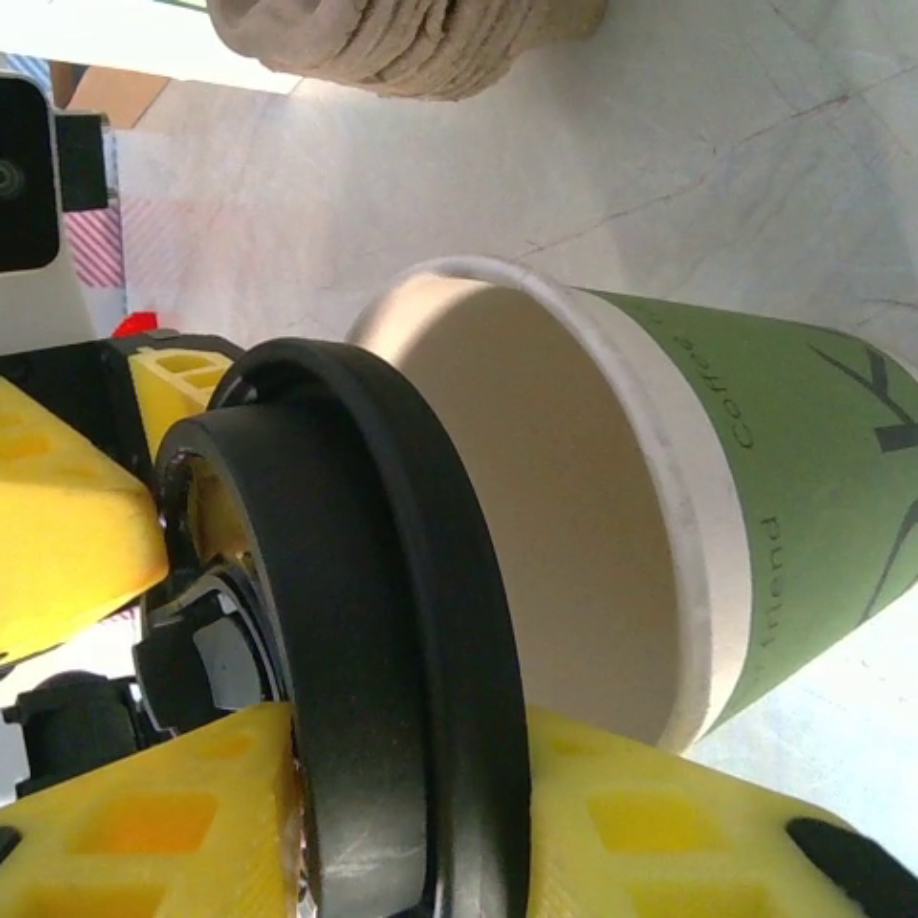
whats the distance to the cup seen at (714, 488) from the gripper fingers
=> 4.9 cm
